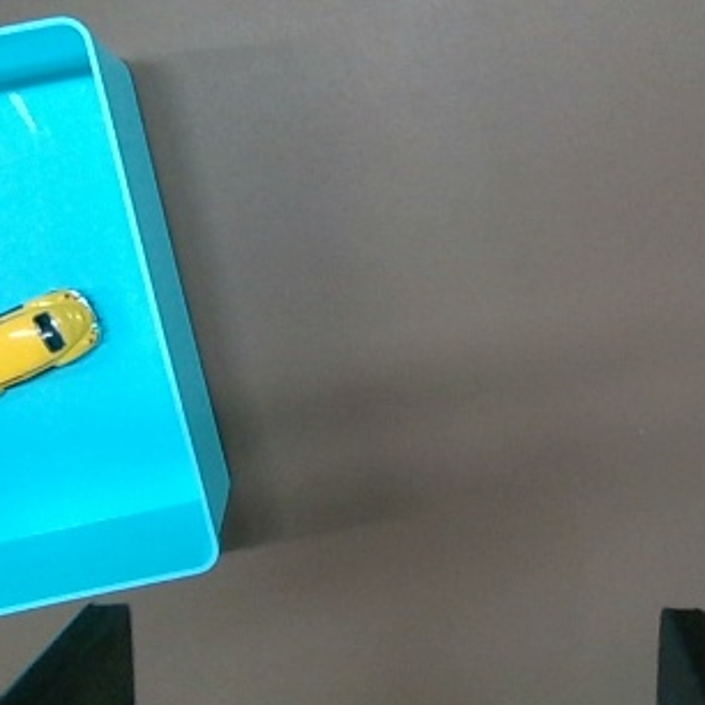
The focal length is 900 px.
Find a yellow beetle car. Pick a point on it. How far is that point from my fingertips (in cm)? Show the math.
Where the fingertips would meet: at (400, 624), depth: about 16.4 cm
Yellow beetle car: at (47, 332), depth: about 55.5 cm
Ahead = object depth - fingertip depth = 55.5 - 16.4 = 39.1 cm
Right of the fingertips: about -24.5 cm
Down from the fingertips: about -3.3 cm
Total distance = sqrt(ahead^2 + right^2 + down^2) = sqrt(39.1^2 + (-24.5)^2 + (-3.3)^2) = 46.3 cm
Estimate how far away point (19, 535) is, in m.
0.607
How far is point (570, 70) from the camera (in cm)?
59.2
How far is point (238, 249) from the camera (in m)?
0.592
